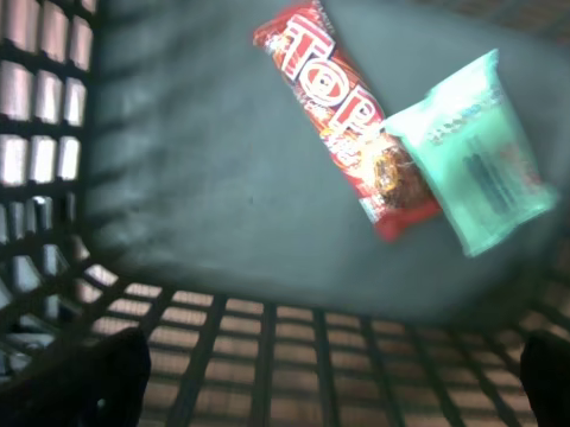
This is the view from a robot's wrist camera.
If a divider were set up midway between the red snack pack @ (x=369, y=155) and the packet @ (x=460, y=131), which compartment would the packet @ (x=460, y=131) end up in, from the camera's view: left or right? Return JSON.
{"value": "right"}
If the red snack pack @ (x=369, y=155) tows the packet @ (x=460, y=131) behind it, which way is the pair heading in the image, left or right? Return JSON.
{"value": "left"}
